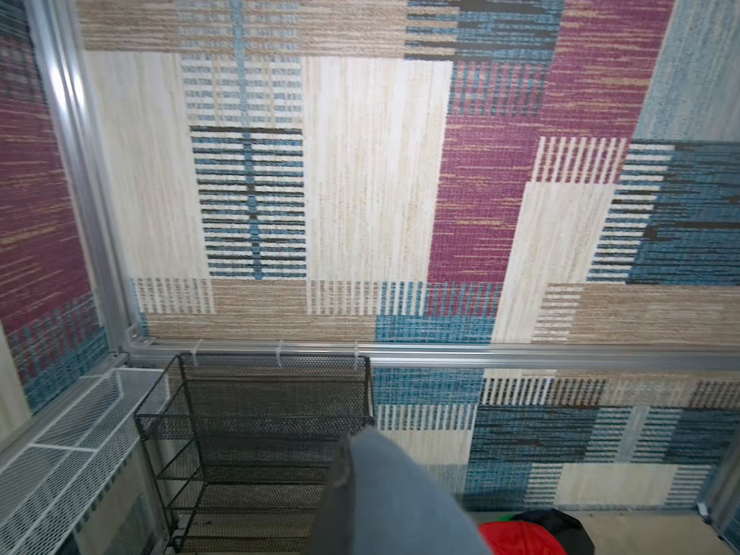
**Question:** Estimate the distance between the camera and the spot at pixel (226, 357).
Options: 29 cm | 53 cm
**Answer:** 53 cm

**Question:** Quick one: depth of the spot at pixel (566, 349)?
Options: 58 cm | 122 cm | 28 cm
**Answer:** 58 cm

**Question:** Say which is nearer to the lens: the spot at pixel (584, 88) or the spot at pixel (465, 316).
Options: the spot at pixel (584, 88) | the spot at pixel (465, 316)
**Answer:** the spot at pixel (584, 88)

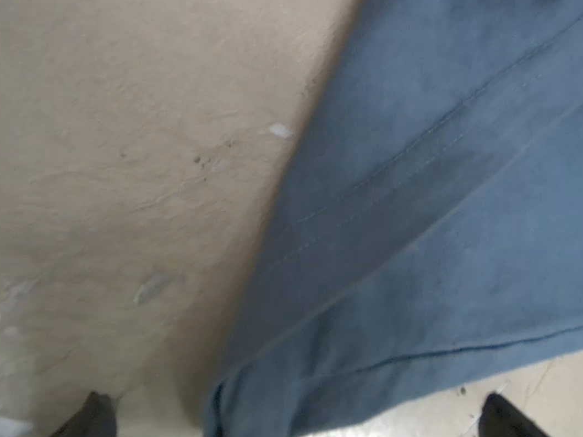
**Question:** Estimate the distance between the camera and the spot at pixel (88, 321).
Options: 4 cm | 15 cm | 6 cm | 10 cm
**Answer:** 10 cm

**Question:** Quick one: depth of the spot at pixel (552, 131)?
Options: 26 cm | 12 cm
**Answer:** 12 cm

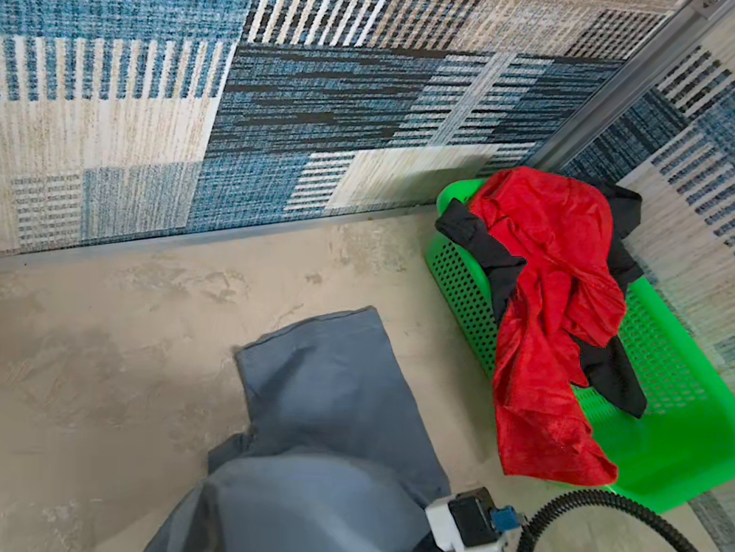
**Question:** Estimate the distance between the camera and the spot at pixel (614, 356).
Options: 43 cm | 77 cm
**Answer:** 77 cm

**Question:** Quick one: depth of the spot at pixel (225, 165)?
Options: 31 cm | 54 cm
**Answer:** 54 cm

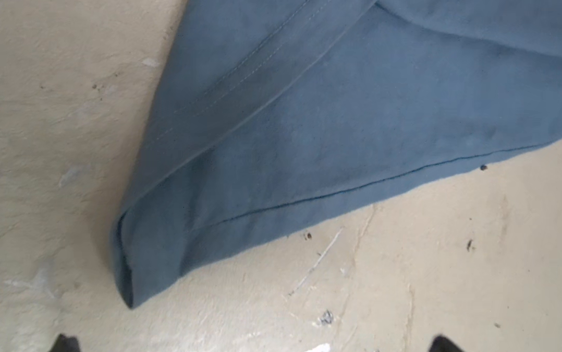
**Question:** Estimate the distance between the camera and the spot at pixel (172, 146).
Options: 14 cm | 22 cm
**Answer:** 14 cm

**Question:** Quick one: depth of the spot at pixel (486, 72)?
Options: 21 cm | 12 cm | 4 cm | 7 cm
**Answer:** 21 cm

